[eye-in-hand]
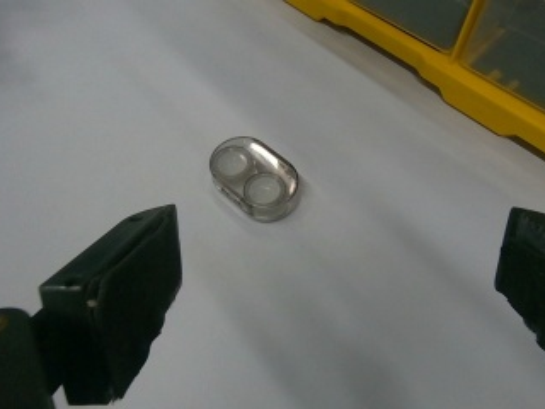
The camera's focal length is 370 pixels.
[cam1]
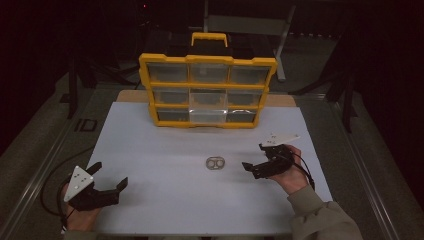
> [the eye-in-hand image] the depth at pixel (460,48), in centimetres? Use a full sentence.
Pixel (460,48) appears at a camera distance of 24.8 cm.
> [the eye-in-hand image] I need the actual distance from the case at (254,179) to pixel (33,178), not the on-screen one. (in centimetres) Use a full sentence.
Between the case at (254,179) and pixel (33,178), the distance is 15.9 cm.
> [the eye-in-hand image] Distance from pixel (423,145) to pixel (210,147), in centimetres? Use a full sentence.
Measured in 3D, the distance from pixel (210,147) to pixel (423,145) is 15.2 cm.
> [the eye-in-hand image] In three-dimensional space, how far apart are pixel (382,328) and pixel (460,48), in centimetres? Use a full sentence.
Measured point to point, pixel (382,328) and pixel (460,48) are 19.7 cm apart.
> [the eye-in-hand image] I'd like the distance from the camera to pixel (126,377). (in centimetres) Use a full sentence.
In camera coordinates, pixel (126,377) has a depth of 6.9 cm.
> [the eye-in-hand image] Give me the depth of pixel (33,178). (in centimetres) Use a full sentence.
The distance from the camera to pixel (33,178) is 26.8 cm.
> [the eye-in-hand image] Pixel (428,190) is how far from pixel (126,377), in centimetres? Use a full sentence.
The Euclidean distance from pixel (126,377) to pixel (428,190) measures 21.7 cm.
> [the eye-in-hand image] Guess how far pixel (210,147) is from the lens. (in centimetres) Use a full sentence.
Pixel (210,147) lies at roughly 27.0 cm from the camera.
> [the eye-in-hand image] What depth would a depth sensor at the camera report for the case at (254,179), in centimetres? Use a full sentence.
The z-distance from the camera to the case at (254,179) is 23.2 cm.
